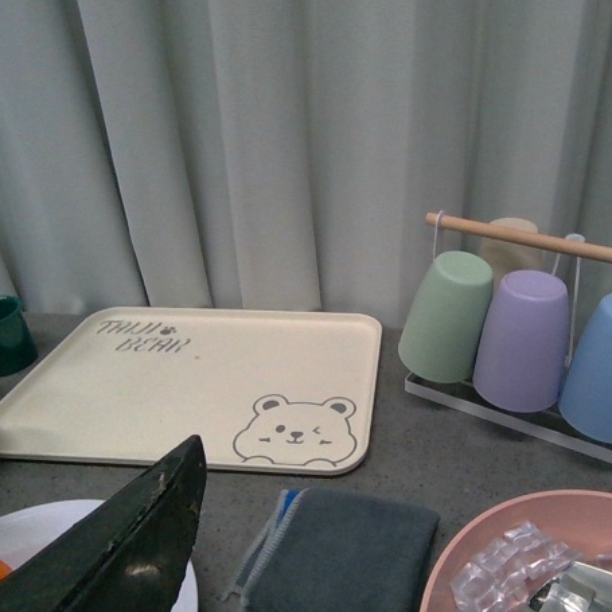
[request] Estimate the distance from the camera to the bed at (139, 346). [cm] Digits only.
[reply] Bed not visible.
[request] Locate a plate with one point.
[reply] (6, 526)
